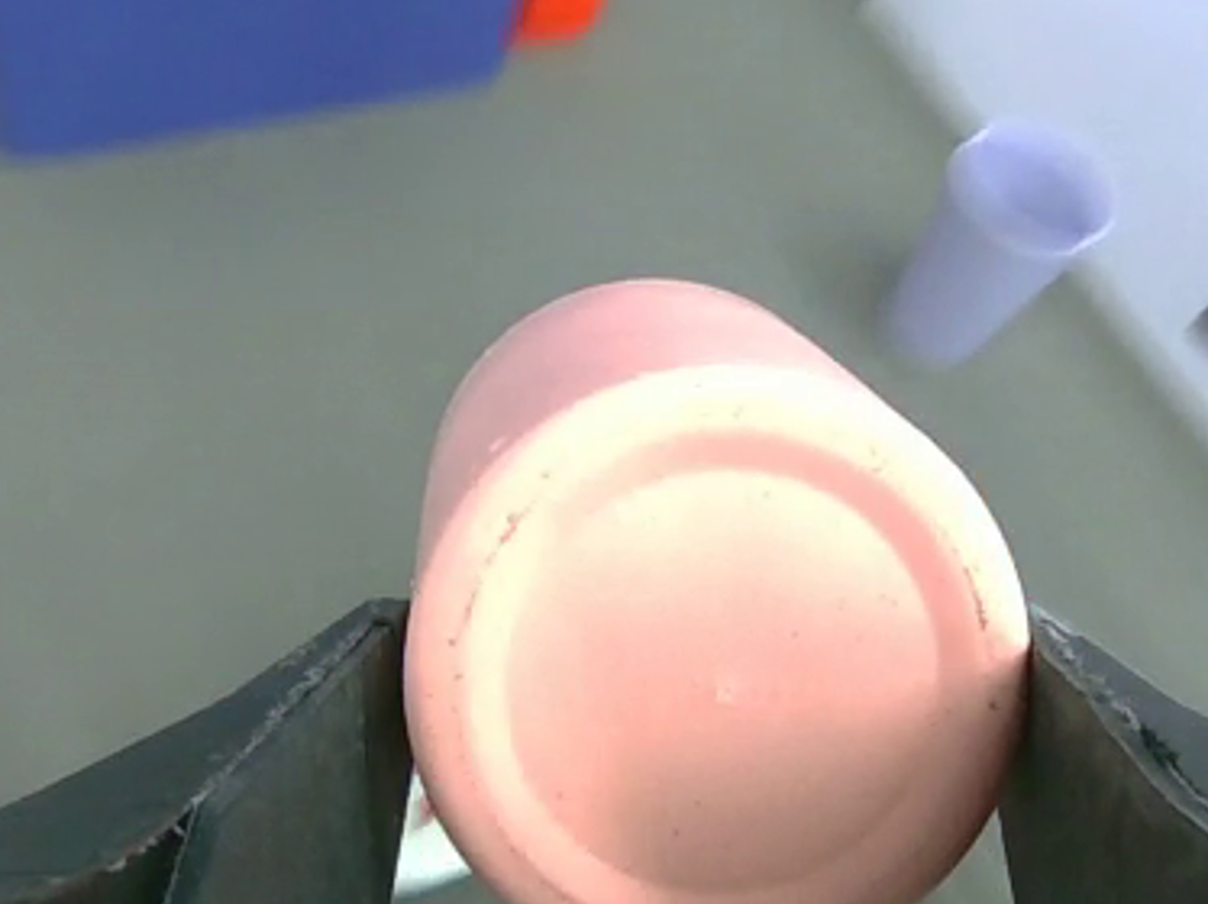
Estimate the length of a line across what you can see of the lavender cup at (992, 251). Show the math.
Physical size ~ 7.7 cm
Opposite edges: (941, 196), (1034, 298)
Size in the image = sqrt((1034 - 941)**2 + (298 - 196)**2) = 138 px
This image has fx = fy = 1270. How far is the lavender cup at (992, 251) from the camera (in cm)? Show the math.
Distance from the camera = focal length * physical size / size in the image = 1270 * 7.7 / 138 = 70.9 cm
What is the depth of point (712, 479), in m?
0.120
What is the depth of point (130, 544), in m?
0.548
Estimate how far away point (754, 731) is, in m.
0.123
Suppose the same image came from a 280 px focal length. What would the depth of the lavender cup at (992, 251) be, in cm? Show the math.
Distance from the camera = focal length * physical size / size in the image = 280 * 7.7 / 138 = 15.6 cm
